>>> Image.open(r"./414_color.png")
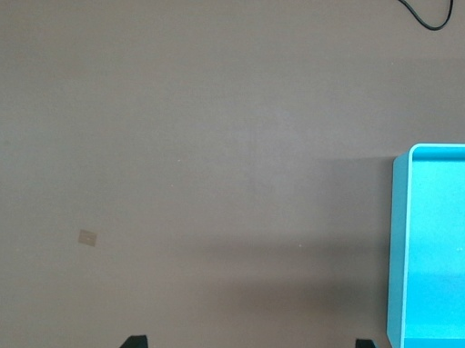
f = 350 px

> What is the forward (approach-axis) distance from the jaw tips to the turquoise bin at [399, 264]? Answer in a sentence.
Along the gripper's pointing direction, the turquoise bin at [399, 264] lies ahead of the fingertips by 33.8 cm.
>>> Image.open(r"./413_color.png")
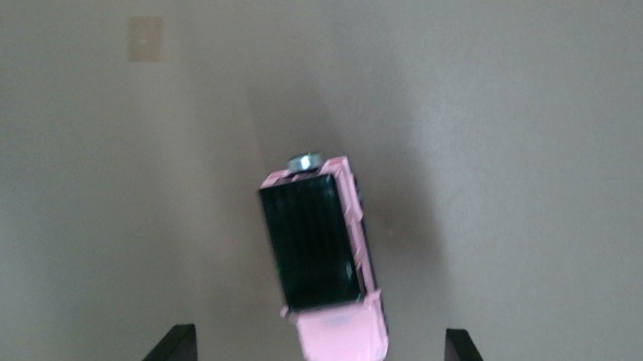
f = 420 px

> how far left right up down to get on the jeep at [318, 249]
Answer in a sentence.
Aiming the tool tip at the jeep at [318, 249] without moving forward requires 0.5 cm to the left and 2.5 cm up.
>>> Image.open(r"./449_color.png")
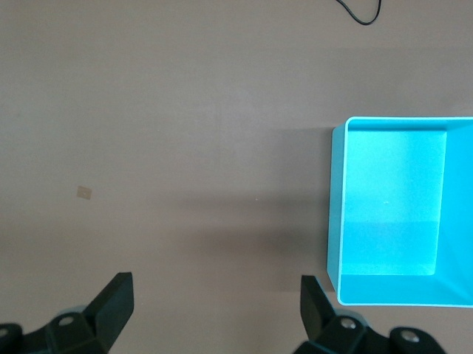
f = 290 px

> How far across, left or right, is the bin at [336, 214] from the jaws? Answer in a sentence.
The left/right gap between the gripper fingers and the bin at [336, 214] measures 18.9 cm to the right.
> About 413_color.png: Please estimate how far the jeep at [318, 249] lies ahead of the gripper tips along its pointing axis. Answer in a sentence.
The approach-axis offset between the TCP and the jeep at [318, 249] is 3.6 cm.
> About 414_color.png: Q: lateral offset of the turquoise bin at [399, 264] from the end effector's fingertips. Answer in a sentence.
The left/right displacement of the turquoise bin at [399, 264] relative to the tool tip is 18.8 cm to the right.
